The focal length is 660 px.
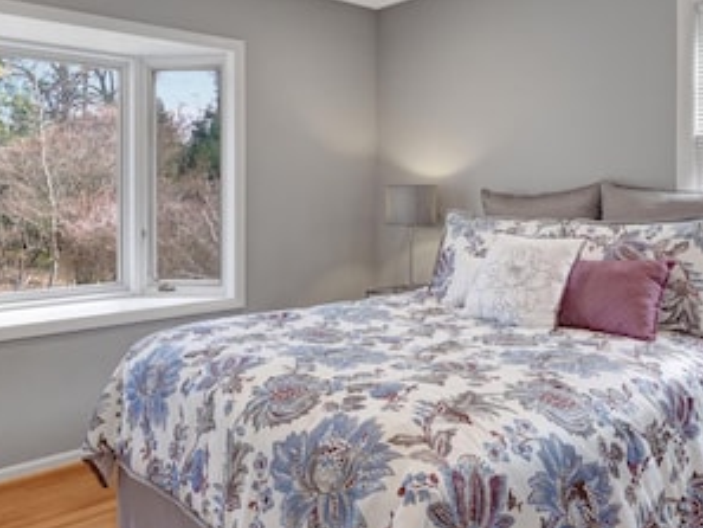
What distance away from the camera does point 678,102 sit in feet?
9.57

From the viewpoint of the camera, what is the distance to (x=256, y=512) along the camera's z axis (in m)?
1.70

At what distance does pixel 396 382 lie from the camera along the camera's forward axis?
5.98ft

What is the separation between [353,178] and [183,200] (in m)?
1.12

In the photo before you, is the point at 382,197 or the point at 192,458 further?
the point at 382,197

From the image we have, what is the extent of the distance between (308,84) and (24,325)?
2.10m

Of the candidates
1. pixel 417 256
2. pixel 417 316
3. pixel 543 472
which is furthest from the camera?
pixel 417 256

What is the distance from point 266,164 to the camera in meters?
3.82

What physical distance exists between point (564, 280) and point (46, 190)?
2.69 meters

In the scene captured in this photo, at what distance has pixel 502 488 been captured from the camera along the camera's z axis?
56.4 inches

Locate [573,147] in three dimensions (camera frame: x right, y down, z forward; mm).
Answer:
(1116, -600, 3335)

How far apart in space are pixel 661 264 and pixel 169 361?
178 centimetres

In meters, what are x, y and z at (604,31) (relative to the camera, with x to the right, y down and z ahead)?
(1.22, -1.13, 3.15)

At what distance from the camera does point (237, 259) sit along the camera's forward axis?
12.3 ft

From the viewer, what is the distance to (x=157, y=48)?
11.7ft

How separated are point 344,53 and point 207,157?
1.13 metres

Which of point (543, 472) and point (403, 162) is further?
point (403, 162)

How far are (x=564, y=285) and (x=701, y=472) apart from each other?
0.76m

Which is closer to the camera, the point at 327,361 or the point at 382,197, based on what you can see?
the point at 327,361

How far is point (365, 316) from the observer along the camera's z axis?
8.90 feet

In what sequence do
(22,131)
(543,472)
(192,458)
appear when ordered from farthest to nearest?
(22,131) > (192,458) > (543,472)

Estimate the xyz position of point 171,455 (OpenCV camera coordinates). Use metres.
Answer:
(-0.55, 0.57, 2.05)

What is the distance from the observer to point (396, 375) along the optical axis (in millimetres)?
1898
